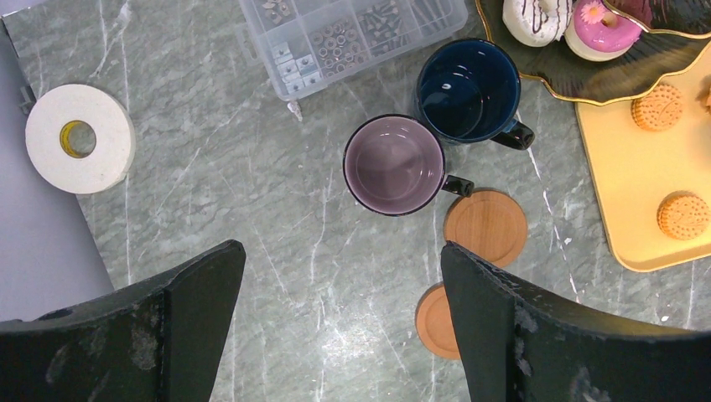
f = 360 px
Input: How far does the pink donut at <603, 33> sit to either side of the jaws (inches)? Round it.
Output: 10in right
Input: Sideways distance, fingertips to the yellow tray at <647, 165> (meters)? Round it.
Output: 0.32m right
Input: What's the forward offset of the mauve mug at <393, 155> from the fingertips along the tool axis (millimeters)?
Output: 208mm
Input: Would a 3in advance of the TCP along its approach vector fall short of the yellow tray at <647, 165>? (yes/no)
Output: yes
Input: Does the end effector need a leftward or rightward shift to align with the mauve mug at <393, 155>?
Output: right
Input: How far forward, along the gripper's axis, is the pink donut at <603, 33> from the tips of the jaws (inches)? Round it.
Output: 10in
